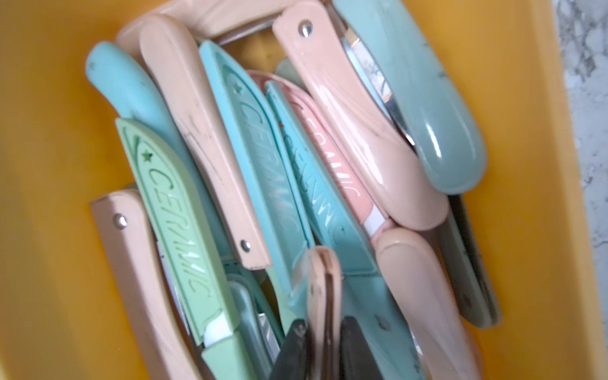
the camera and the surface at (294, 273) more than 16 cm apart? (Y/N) N
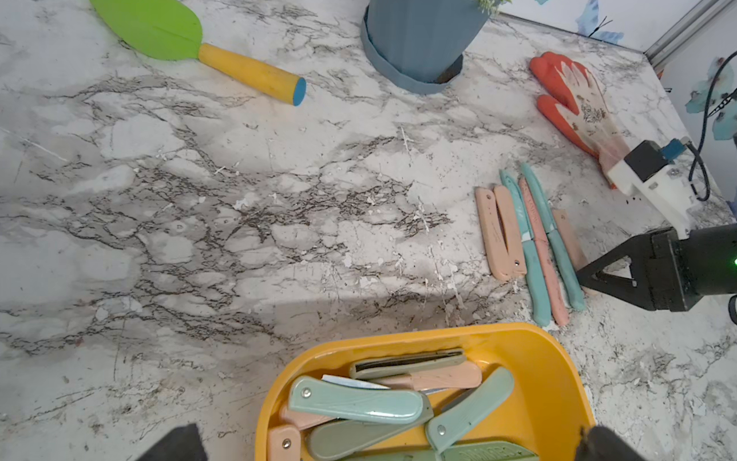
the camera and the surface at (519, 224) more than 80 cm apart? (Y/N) N
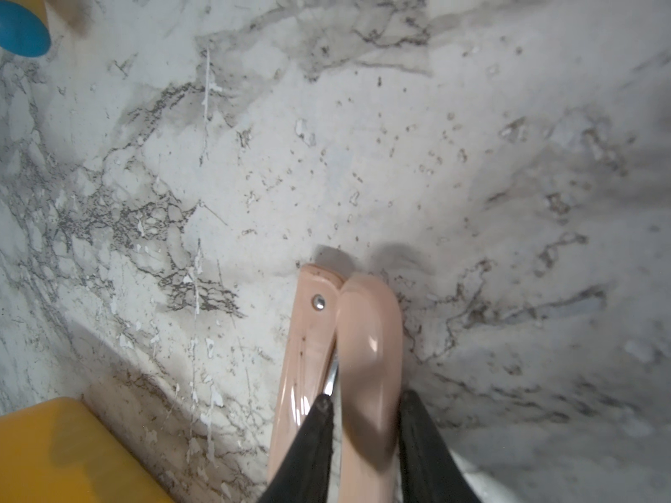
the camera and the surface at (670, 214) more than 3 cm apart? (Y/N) Y
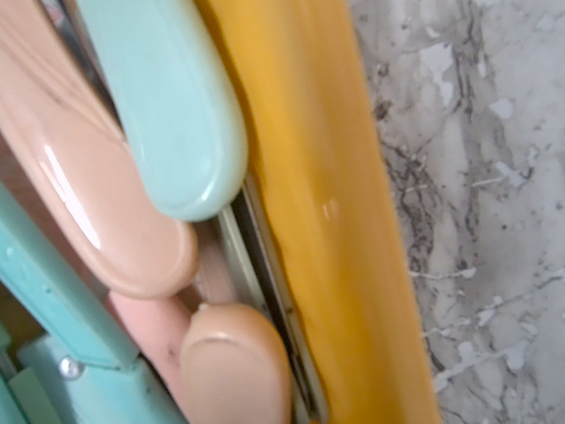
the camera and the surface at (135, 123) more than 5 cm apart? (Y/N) Y
